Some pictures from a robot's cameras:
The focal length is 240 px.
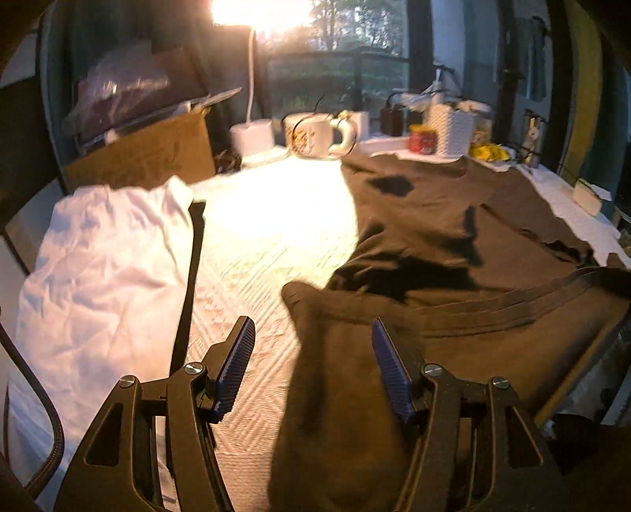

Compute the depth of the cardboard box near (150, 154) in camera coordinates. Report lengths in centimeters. 29.6 centimetres
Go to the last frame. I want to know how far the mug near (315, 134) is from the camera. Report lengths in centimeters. 41.2 centimetres
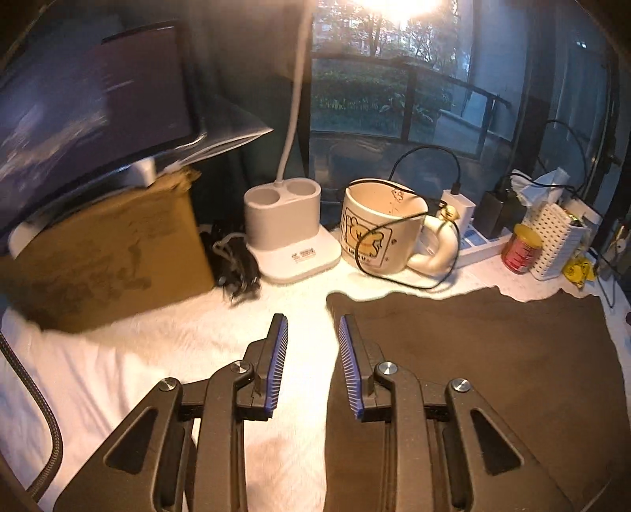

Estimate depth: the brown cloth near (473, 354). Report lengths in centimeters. 18.5 centimetres
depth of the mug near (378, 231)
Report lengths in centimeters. 23.8 centimetres
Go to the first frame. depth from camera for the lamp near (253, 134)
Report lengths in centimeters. 41.6 centimetres
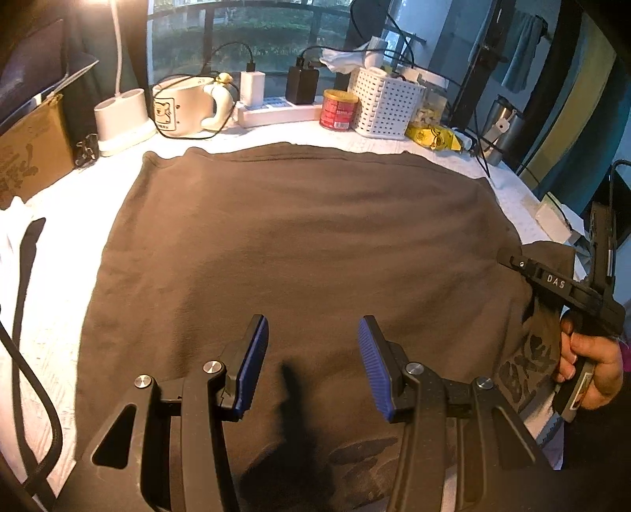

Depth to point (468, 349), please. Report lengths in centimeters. 16.2 centimetres
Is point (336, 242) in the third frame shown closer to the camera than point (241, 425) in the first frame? No
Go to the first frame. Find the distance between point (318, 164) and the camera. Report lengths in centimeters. 41.2 centimetres
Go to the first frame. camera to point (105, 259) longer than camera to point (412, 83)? No
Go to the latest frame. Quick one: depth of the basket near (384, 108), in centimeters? 31.8 centimetres
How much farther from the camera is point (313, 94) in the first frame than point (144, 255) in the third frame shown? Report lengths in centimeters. 30.8 centimetres
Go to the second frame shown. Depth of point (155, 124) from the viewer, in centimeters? 14.0 centimetres
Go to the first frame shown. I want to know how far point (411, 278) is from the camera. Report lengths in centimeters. 19.1 centimetres
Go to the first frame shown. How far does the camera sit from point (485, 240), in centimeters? 23.3 centimetres
